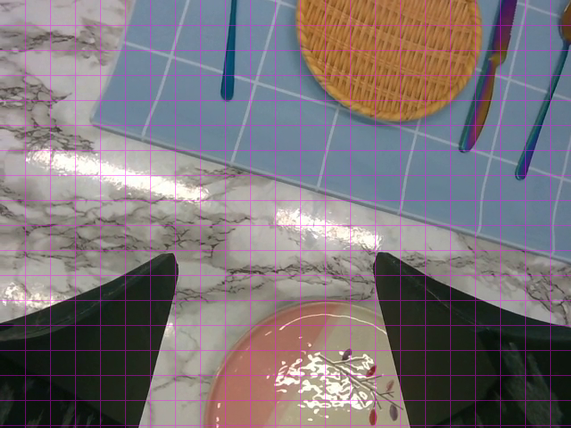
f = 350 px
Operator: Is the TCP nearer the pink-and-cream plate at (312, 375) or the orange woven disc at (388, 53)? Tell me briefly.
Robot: I'd say the pink-and-cream plate.
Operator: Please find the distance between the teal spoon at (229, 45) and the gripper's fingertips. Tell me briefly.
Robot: I estimate 25.9 cm.
